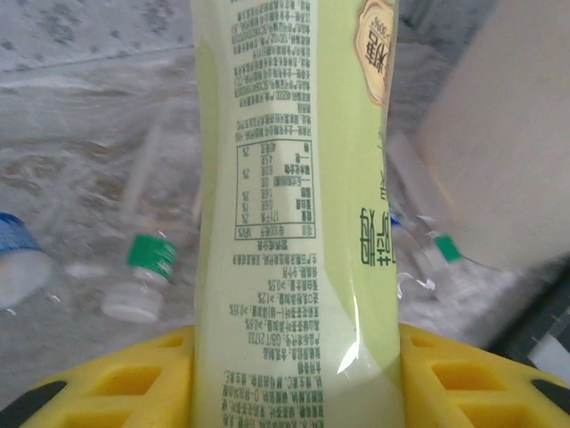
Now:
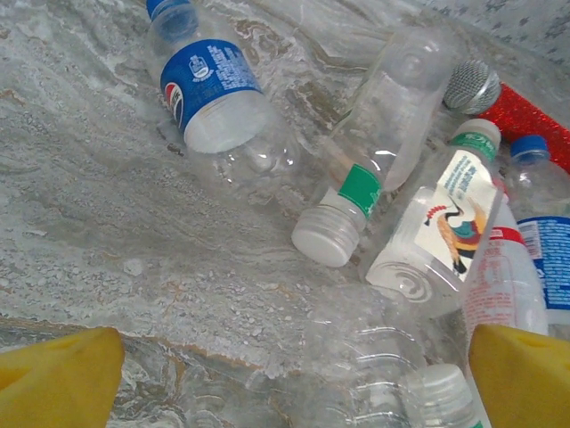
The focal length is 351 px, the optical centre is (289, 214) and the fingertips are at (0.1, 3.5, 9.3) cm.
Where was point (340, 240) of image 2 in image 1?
[139, 304]
